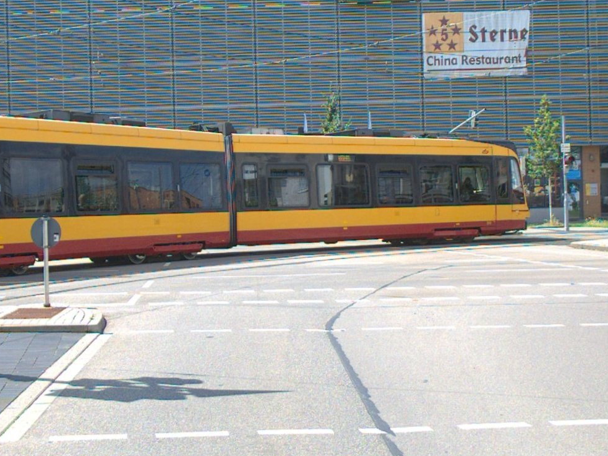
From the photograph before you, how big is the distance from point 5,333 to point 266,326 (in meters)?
3.08

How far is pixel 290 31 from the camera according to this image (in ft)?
211

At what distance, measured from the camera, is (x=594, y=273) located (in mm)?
19395

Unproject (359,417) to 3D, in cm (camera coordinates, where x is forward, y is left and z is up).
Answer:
(721, -39, -129)

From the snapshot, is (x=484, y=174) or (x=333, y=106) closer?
(x=484, y=174)

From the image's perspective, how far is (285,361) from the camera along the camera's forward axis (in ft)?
31.6

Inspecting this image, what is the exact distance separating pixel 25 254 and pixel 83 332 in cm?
1110

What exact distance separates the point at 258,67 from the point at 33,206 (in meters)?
43.5

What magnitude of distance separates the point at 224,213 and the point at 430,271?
8.64 meters

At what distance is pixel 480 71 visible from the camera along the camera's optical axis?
212 feet

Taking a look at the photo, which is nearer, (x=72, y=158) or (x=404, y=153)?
(x=72, y=158)

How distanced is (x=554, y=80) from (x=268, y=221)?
135ft

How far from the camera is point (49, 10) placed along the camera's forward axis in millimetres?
63953

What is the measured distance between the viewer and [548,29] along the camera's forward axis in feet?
214

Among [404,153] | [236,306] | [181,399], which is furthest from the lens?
[404,153]

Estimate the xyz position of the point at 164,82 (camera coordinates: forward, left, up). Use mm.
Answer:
(64461, 9035, 9029)

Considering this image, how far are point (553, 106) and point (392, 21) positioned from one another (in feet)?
38.2

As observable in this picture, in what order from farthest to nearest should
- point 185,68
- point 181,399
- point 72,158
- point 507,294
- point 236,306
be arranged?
point 185,68 > point 72,158 > point 507,294 > point 236,306 > point 181,399

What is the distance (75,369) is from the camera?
9125 millimetres

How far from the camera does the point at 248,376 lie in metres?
8.78

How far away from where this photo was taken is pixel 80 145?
23051 millimetres

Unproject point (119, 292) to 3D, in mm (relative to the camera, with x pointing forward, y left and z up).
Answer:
(16389, 3051, -1027)
